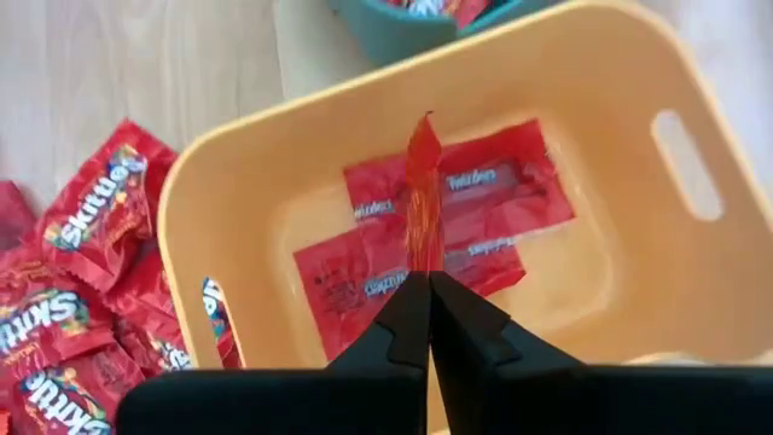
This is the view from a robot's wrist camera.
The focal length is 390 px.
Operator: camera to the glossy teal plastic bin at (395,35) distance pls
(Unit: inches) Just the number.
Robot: 6.5
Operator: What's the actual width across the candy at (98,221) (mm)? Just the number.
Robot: 83
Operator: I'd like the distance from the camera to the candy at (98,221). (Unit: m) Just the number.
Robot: 0.208
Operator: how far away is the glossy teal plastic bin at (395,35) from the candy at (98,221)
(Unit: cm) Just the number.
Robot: 18.2
